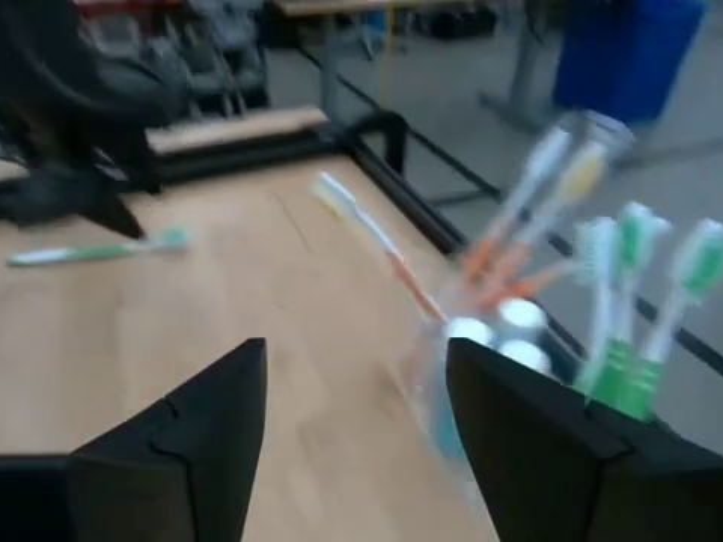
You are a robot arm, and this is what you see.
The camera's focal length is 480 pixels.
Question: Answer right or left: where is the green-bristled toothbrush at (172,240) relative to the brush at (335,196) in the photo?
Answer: Left.

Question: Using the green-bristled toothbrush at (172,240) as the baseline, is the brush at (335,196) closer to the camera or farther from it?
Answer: Closer.

